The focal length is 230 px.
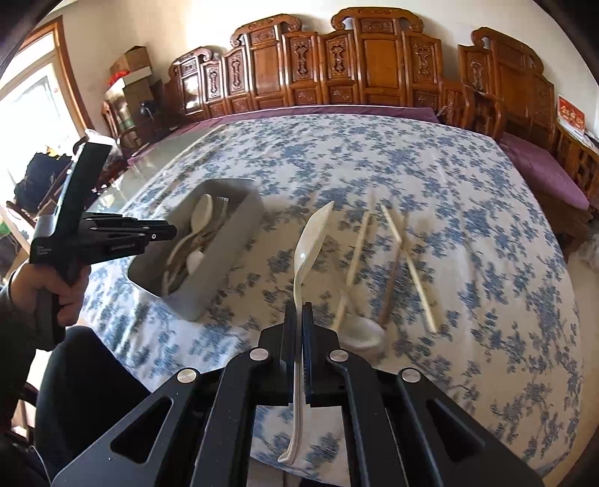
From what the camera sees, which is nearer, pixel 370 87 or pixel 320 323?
pixel 320 323

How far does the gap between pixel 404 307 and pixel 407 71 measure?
4.282 ft

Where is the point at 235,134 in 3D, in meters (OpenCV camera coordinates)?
(-0.203, -0.383, 0.657)

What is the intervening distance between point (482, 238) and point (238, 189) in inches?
14.77

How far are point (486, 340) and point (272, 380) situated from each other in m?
0.229

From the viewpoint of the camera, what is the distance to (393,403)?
0.063 m

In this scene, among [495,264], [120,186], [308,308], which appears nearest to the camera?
[308,308]

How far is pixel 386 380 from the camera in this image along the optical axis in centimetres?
6.9

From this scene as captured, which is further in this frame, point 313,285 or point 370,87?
point 370,87

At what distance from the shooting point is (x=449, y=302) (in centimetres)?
20.5

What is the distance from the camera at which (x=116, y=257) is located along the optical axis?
0.159 meters

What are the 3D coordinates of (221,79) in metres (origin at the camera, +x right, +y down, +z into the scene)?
(-0.559, -1.261, 1.262)

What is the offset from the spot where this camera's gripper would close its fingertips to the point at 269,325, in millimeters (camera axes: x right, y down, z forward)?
(-30, 38, 100)

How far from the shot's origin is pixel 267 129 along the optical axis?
0.627 m

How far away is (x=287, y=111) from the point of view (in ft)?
3.709

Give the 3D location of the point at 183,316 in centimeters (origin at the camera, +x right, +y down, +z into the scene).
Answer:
(-13.1, 7.3, 23.4)

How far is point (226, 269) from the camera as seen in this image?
0.909ft

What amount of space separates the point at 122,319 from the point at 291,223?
11.67 inches

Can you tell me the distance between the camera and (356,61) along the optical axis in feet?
3.036

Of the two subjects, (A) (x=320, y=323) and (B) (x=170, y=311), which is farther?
(B) (x=170, y=311)

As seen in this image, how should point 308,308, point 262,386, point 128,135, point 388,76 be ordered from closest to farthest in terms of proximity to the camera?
1. point 262,386
2. point 308,308
3. point 388,76
4. point 128,135

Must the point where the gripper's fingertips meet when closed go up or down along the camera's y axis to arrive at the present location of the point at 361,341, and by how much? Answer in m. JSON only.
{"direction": "down", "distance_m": 0.045}

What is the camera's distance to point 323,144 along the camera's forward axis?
490 mm

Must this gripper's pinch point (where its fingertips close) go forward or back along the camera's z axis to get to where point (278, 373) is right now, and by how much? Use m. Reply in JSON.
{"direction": "back", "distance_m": 0.055}

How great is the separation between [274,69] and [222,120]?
49.3 cm

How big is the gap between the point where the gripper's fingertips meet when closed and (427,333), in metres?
0.147

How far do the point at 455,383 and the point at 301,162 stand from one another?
0.437 metres
